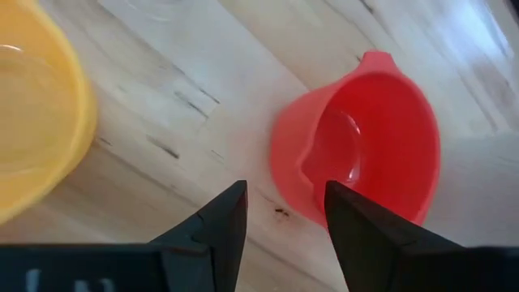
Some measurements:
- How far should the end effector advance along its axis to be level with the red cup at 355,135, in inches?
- 2.8 inches
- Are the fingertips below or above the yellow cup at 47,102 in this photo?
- below
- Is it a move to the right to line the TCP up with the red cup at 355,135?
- yes
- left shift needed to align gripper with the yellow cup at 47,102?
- yes
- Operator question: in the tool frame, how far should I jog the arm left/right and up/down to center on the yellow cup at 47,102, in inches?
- 4.1 inches left, 1.3 inches up
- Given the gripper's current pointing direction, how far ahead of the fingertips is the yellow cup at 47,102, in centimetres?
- 1.7 centimetres
